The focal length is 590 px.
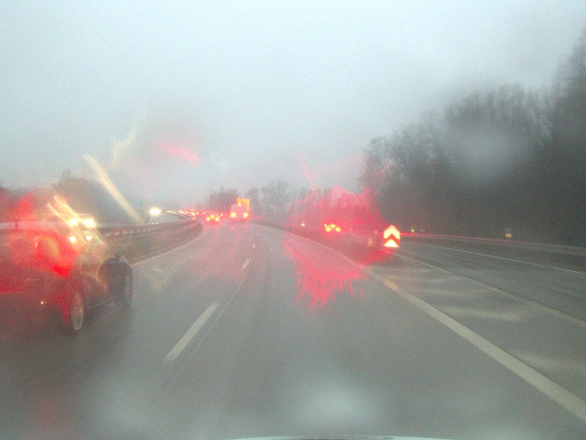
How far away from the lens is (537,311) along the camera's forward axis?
9.50m

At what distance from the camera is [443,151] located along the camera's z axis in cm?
2063

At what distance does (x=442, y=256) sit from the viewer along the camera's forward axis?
20.6 meters

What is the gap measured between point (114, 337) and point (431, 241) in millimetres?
14766

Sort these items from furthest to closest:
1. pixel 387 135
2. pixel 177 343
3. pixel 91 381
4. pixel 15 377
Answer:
1. pixel 387 135
2. pixel 177 343
3. pixel 15 377
4. pixel 91 381

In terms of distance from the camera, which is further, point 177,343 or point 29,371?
point 177,343

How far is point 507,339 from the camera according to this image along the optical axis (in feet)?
23.9

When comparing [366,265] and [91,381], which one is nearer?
[91,381]

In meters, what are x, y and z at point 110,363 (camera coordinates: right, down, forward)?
(-1.90, 1.43, 6.26)

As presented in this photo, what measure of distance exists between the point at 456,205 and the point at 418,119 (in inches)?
124

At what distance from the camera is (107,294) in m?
9.02

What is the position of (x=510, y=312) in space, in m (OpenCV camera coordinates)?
(3.47, 1.41, 9.34)

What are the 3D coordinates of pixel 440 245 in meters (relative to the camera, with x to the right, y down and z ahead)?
(5.21, 0.86, 20.72)

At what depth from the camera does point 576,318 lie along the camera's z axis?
9026mm

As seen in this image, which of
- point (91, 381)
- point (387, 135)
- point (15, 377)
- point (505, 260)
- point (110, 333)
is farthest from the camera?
point (505, 260)

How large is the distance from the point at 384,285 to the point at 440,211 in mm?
3185

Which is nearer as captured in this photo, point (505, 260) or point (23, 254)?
point (23, 254)

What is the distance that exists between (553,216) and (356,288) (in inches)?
659

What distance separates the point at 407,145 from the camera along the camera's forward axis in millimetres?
20828

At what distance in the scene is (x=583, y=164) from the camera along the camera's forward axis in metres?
33.4

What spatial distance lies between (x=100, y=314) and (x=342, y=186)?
13.5 m

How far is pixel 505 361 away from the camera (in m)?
6.33

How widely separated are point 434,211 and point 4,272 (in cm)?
1665
